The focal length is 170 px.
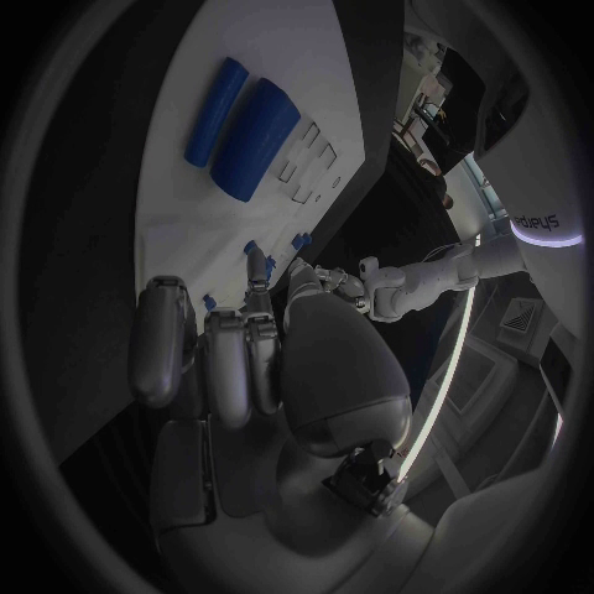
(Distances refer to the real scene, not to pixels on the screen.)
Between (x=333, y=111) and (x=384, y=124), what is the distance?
0.684ft

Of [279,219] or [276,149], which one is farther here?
[279,219]

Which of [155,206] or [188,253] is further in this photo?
[188,253]

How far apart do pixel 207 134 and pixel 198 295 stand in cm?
17.6

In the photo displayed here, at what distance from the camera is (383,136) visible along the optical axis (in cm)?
28.9

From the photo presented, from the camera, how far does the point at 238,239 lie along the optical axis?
0.196 m

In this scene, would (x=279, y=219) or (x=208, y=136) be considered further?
(x=279, y=219)

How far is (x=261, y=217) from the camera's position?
21.1 cm

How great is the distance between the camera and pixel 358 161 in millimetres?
310

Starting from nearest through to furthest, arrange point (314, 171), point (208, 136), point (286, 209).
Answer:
1. point (208, 136)
2. point (314, 171)
3. point (286, 209)

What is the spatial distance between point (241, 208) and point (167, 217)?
0.082 meters

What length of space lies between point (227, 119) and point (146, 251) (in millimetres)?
103

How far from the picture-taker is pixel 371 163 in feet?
1.269

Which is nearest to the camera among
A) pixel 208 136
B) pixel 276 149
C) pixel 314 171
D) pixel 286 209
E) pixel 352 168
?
pixel 208 136

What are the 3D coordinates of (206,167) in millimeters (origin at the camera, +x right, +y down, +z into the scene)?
(-65, -77, 102)

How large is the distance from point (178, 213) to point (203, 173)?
32mm

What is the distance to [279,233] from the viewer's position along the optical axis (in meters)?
0.292

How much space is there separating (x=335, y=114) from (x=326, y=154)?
0.145 ft

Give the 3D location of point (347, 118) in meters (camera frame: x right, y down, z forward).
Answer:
(0.073, -0.191, 0.168)

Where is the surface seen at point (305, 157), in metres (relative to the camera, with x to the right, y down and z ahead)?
(0.014, -0.122, 0.160)

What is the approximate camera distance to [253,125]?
7.9 cm

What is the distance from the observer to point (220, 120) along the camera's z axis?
0.229 feet

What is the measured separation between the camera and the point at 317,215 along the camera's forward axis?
15.15 inches
